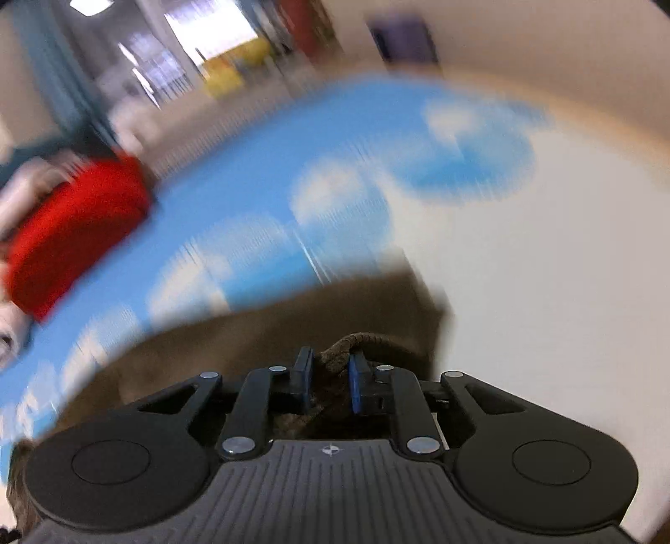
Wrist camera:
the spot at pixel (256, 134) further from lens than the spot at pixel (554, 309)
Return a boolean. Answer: True
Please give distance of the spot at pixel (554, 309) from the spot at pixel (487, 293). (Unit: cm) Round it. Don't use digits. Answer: Seven centimetres.
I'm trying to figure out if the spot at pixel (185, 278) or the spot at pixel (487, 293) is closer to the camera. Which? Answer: The spot at pixel (487, 293).
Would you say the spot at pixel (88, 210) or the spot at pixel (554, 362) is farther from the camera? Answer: The spot at pixel (88, 210).
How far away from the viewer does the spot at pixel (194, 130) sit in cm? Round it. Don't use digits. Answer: One hundred fourteen centimetres.
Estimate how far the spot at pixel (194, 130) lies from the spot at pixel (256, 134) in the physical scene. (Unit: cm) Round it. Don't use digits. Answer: Thirty-four centimetres.
